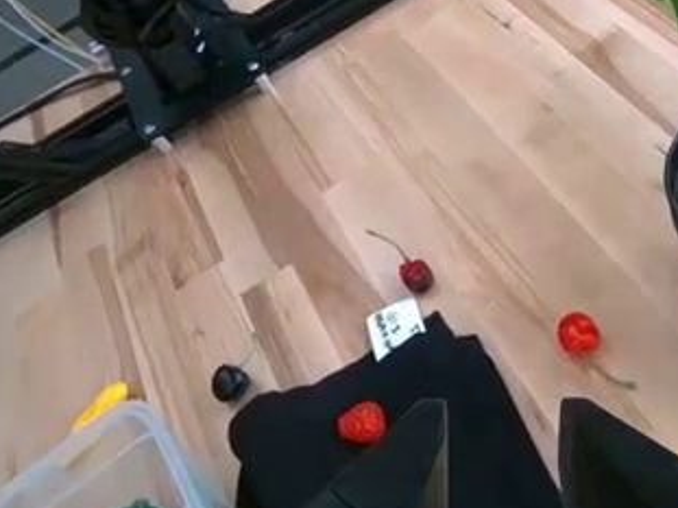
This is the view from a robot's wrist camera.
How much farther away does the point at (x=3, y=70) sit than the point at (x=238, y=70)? 180.7 cm
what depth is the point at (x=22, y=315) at 61.6 cm
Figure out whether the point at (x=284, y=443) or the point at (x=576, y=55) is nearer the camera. the point at (x=284, y=443)
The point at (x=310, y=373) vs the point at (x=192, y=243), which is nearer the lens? the point at (x=310, y=373)
